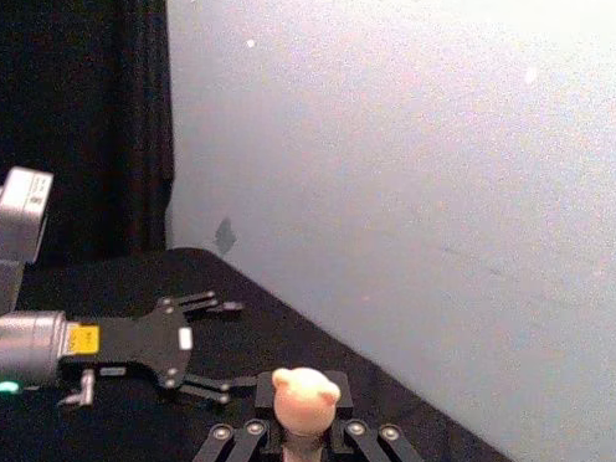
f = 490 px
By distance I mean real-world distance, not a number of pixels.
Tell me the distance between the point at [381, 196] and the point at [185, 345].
roughly 29.8 centimetres
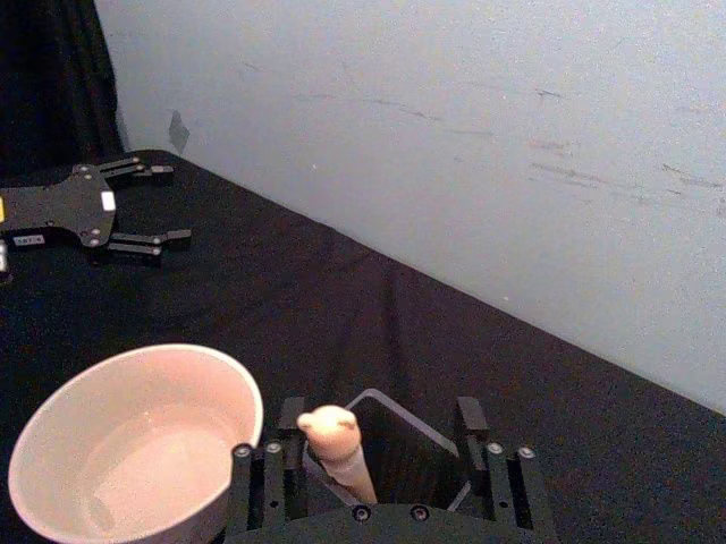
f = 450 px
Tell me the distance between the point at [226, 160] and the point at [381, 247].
roughly 32.2 centimetres
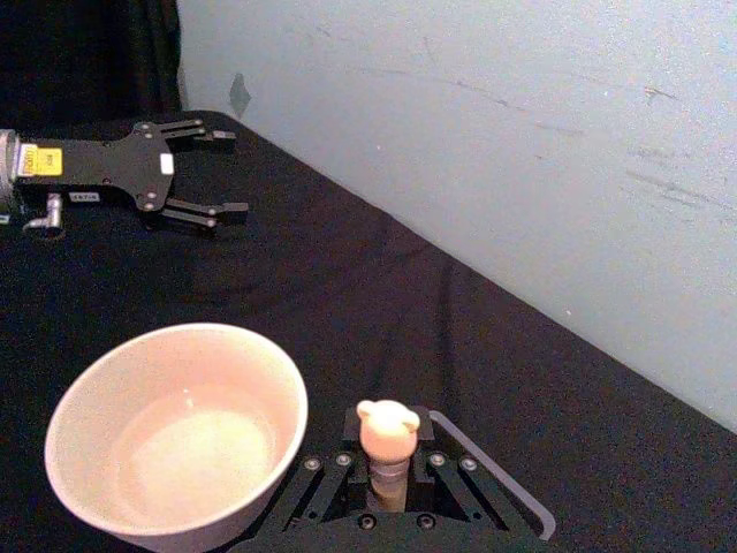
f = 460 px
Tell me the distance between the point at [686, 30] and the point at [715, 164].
roughly 9.3 centimetres
